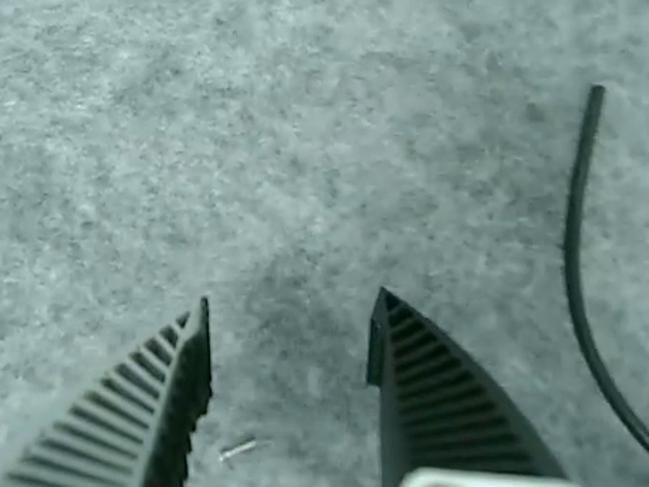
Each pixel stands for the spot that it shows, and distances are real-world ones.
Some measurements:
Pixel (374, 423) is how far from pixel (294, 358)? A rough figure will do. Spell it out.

One inch.

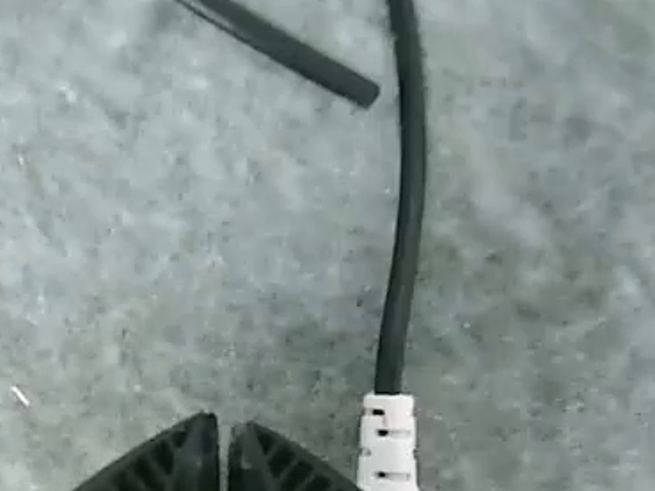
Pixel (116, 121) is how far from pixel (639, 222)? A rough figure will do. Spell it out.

Four inches.

